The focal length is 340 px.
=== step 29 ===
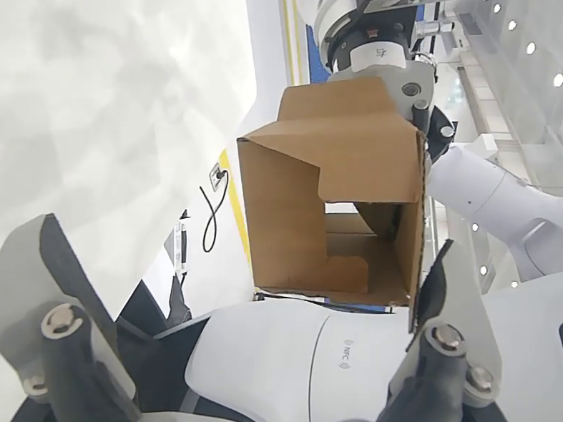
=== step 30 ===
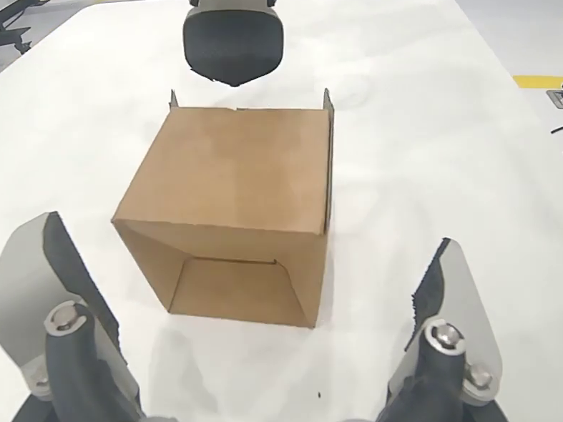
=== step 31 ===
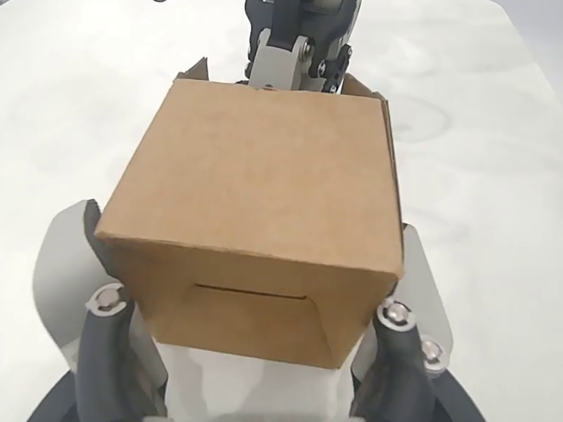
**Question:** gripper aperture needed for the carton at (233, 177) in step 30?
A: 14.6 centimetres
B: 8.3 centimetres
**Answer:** B

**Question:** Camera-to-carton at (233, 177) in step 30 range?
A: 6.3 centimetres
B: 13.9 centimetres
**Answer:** B

